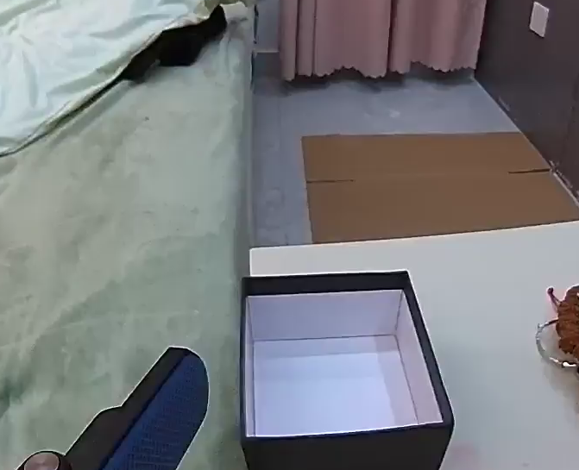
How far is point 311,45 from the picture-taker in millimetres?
1647

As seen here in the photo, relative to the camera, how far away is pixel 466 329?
0.352 metres

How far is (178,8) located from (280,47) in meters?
0.948

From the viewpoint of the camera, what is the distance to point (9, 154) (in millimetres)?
580

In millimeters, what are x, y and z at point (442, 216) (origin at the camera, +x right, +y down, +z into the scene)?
(347, -42, 1176)

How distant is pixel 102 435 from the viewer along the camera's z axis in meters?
0.084

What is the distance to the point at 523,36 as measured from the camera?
1392 mm

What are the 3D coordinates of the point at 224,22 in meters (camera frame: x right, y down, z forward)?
(-0.126, -0.361, 0.871)

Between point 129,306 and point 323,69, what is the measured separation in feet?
4.830

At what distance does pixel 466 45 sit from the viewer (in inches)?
65.90

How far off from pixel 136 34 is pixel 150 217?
387 millimetres

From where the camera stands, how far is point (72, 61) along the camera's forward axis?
2.261 feet

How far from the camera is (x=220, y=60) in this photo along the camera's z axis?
2.575ft

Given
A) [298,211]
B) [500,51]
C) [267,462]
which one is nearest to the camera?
[267,462]

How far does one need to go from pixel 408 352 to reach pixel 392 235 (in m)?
0.846

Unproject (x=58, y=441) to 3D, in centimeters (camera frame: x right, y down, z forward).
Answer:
(-15.1, 12.7, 29.3)

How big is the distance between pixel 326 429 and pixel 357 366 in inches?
2.04

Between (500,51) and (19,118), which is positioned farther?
(500,51)

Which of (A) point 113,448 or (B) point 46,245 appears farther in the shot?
(B) point 46,245

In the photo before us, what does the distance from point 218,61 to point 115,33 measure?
0.557 feet

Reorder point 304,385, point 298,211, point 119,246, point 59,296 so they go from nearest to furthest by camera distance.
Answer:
point 304,385 → point 59,296 → point 119,246 → point 298,211

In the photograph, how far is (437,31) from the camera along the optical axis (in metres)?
1.637

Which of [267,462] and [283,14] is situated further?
[283,14]
